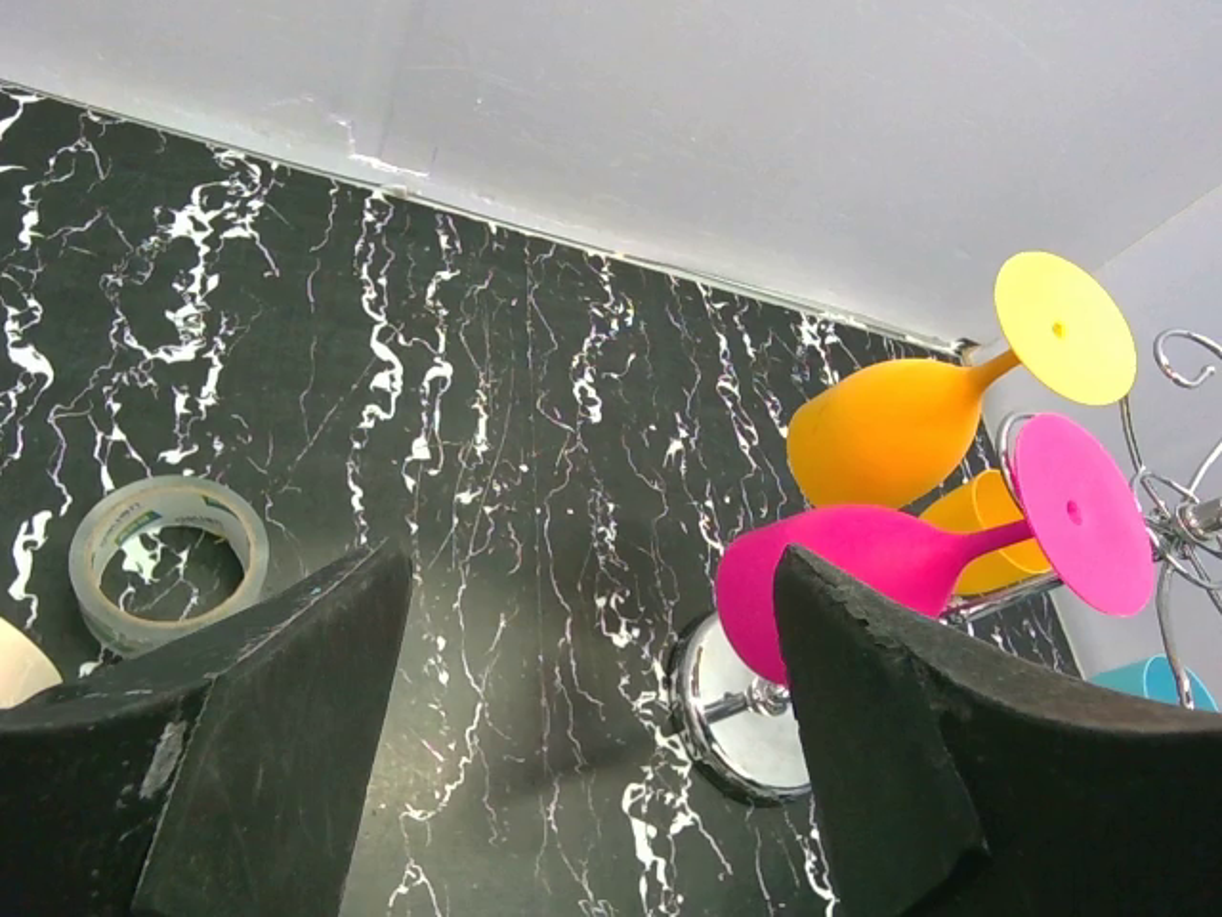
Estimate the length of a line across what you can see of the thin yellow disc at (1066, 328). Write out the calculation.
Actual span ~ 7.5 cm
Edge pixels: (1004, 266), (1128, 390)
Apparent span = sqrt((1128 - 1004)**2 + (390 - 266)**2) = 175 px
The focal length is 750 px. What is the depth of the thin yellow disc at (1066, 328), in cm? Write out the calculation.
Depth = focal length * actual span / apparent span = 750 * 7.5 / 175 = 32.1 cm
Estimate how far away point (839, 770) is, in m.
0.11
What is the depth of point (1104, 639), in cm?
77.3
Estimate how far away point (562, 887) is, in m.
0.44
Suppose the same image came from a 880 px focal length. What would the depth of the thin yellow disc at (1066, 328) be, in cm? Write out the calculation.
Depth = focal length * actual span / apparent span = 880 * 7.5 / 175 = 37.7 cm
